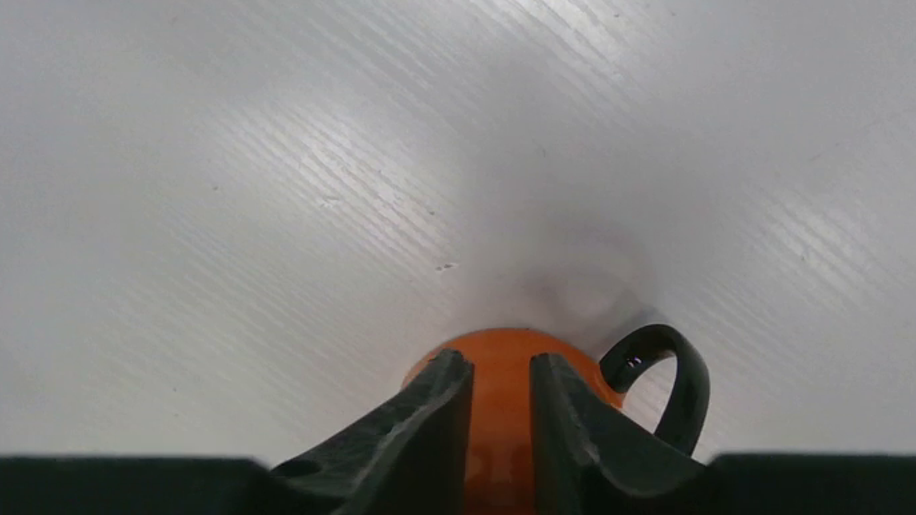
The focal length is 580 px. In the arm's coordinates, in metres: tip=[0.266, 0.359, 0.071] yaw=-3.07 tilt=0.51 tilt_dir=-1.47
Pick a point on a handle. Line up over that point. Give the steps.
Handle: pixel (654, 342)
Spot straight below the gripper: (505, 281)
Gap right in the image: about 0.053 m
Gap up in the image: about -0.020 m
Image right, in the arm's axes = (cos(yaw), sin(yaw)) = (cos(-3.07), sin(-3.07)) = (-0.997, -0.072)
Image up, in the arm's axes = (-sin(yaw), cos(yaw)) = (0.072, -0.997)
Move = gap right * image right + gap up * image up = 0.053 * (-0.997, -0.072) + (-0.020) * (0.072, -0.997) = (-0.054, 0.016) m
Goal = tip + move = (0.266, 0.359) + (-0.054, 0.016) = (0.212, 0.375) m
Length of the move = sqrt((-0.054)^2 + 0.016^2) = 0.056 m
Lined up before moving (within 0.02 m)? 0.056 >= 0.02, so no
